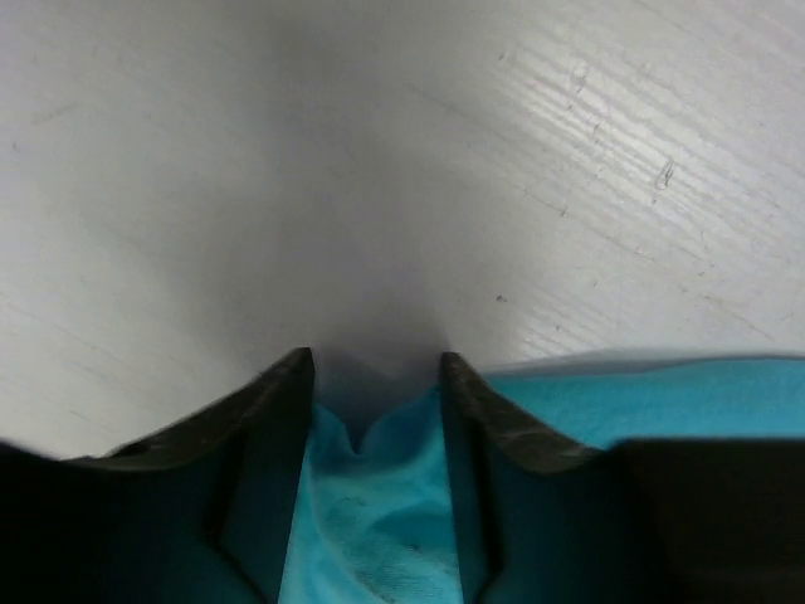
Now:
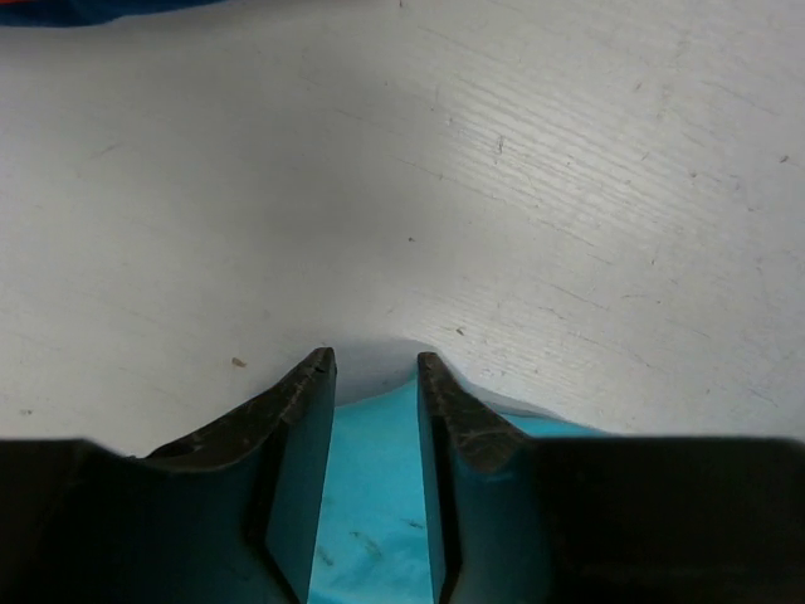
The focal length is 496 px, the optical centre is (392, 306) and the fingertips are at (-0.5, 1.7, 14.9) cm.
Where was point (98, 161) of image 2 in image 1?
[44, 128]
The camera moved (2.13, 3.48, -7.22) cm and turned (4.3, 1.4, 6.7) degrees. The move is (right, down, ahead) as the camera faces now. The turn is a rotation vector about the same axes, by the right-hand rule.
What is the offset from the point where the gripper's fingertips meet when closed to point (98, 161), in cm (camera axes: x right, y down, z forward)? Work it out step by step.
Same point in image 1: (44, 128)
Lens distortion: small
Corrected for the turn = (44, 128) rotated by (-4.3, -1.4, -6.7) degrees = (17, 208)
Disparity in x = 17 - 98 = -81 px
Pixels from centre = 17 - 392 = -375 px
Depth = (focal length × move right - pixels from centre × move ahead) / disparity = (496 × 2.13 - (-375) × (-7.22)) / (-81) = (1056.48 - 2707.5) / (-81) = -1651.02 / (-81) = 20.4 cm
Right of the camera ≈ -12.3 cm
Down from the camera ≈ -6.1 cm
Offset = (right, down, depth) - fingertips = (-12.3, -6.1, 20.4) - (-0.5, 1.7, 14.9) = (-11.8, -7.8, 5.5) cm
If I closed now, would that point be between the fingertips? no
